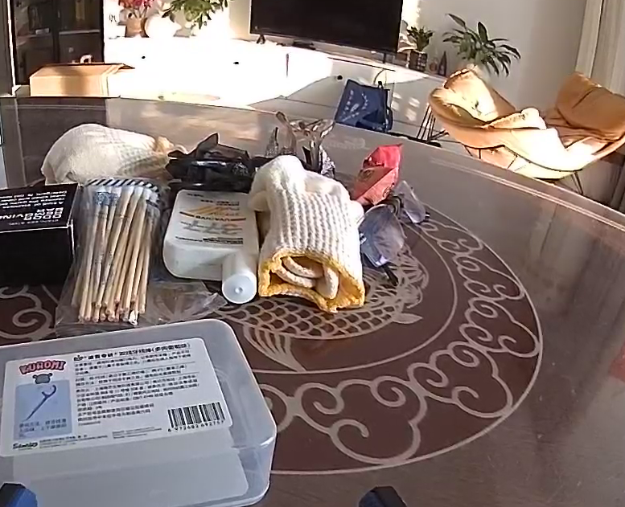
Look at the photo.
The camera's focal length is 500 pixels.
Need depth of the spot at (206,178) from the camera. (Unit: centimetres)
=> Somewhere near 28.9 centimeters.
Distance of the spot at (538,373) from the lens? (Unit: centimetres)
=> 22.4 centimeters, roughly.
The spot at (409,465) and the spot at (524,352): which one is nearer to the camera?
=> The spot at (409,465) is nearer the lens.
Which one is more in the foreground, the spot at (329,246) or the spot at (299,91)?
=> That's the spot at (329,246).
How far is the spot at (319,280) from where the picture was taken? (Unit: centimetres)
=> Close to 23.0 centimeters.
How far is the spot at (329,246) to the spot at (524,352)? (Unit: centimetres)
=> Just about 11.4 centimeters.
